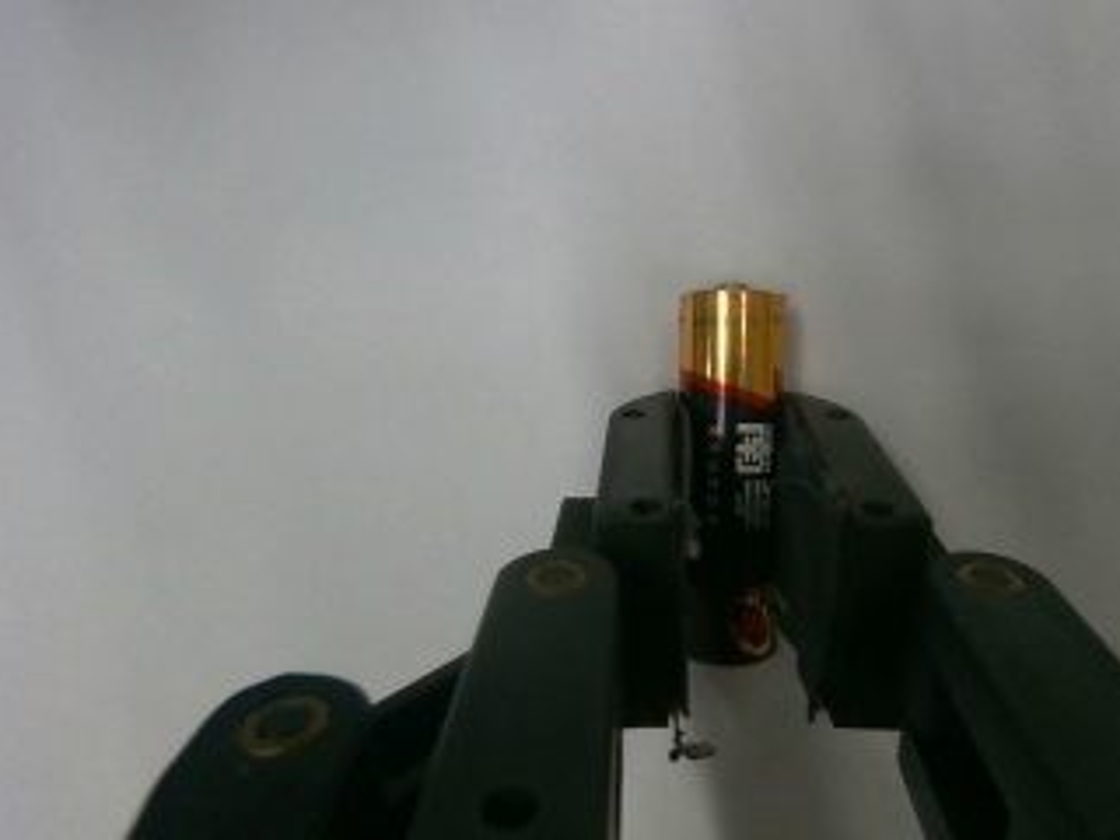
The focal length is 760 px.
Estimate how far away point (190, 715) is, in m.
0.119
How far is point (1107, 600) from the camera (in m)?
0.111
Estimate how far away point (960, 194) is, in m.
0.111
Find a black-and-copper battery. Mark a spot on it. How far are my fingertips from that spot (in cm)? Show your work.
Where the fingertips would meet: pixel (713, 463), depth ≈ 11.2 cm
Black-and-copper battery: pixel (733, 316), depth ≈ 8.8 cm
Ahead = object depth - fingertip depth = 8.8 - 11.2 = -2.4 cm
Right of the fingertips ≈ 0.0 cm
Down from the fingertips ≈ -1.8 cm
Total distance = sqrt(ahead^2 + right^2 + down^2) = sqrt((-2.4)^2 + 0.0^2 + (-1.8)^2) = 3.0 cm
